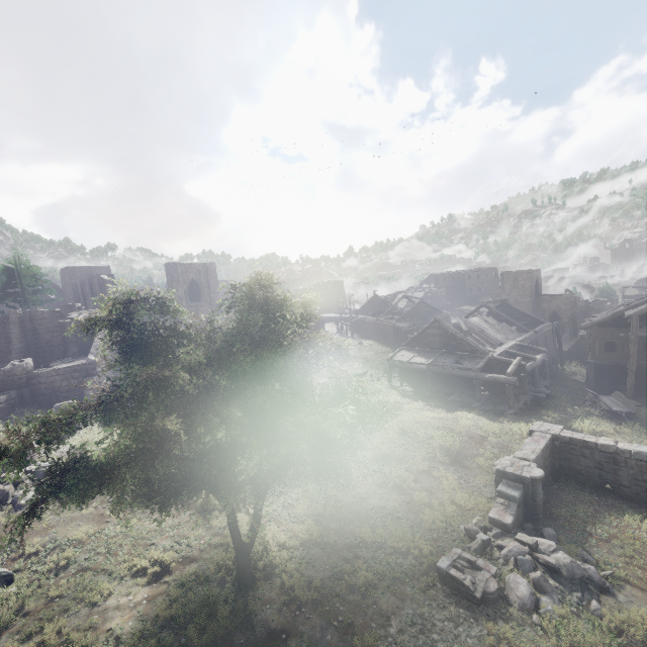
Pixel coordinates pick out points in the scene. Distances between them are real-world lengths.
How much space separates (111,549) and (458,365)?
81.2ft

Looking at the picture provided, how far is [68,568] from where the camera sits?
11.1 m

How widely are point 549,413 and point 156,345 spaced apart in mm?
26032

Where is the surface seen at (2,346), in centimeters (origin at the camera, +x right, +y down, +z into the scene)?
(-3175, 225, 3200)

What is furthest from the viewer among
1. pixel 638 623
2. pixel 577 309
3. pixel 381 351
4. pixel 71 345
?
pixel 577 309

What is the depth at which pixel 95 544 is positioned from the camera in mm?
12102

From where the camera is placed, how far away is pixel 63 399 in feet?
83.4

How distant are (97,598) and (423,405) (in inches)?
897

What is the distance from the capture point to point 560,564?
1061 centimetres

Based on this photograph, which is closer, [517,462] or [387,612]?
[387,612]

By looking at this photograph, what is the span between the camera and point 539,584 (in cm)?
1004

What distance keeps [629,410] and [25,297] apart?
183 ft

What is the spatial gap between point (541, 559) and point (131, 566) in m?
13.9

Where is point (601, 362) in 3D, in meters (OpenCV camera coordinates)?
(24.61, 3.45, 28.69)

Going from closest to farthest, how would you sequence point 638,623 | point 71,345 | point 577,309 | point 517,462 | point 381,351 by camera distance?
point 638,623 → point 517,462 → point 71,345 → point 381,351 → point 577,309

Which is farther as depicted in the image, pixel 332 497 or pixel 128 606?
pixel 332 497

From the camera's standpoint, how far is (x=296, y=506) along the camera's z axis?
14.2 metres

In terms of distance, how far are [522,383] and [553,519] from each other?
13547 mm

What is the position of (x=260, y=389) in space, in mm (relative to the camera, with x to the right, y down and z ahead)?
(-1495, 1567, 7656)

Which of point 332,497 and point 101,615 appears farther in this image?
point 332,497

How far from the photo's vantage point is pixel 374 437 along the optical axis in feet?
63.5

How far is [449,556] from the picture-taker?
35.4ft

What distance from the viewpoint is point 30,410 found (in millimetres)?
23516
